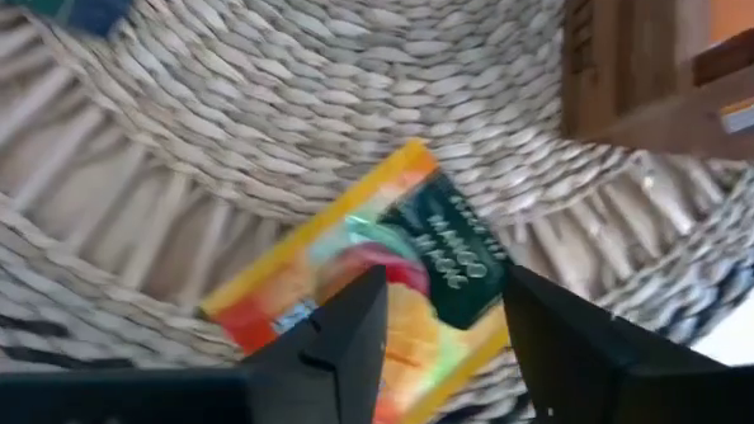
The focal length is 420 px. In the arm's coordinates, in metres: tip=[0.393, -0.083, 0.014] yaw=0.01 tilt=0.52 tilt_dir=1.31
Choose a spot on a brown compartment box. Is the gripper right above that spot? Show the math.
Brown compartment box: pixel (653, 81)
Going straight down, the gripper lands at: (450, 283)
Error right in the image ≈ 0.041 m
Error up in the image ≈ 0.047 m
Image right, in the arm's axes = (cos(yaw), sin(yaw)) = (cos(0.01), sin(0.01)) = (1.000, 0.010)
Image up, in the arm's axes = (-sin(yaw), cos(yaw)) = (-0.010, 1.000)
Move = error right × image right + error up × image up = 0.041 × (1.000, 0.010) + 0.047 × (-0.010, 1.000) = (0.041, 0.047) m
New position = tip + move = (0.393, -0.083) + (0.041, 0.047) = (0.434, -0.036) m
Distance to move = √(0.041² + 0.047²) = 0.062 m
Lined up (within 0.02 m)? 0.062 ≥ 0.02, so no
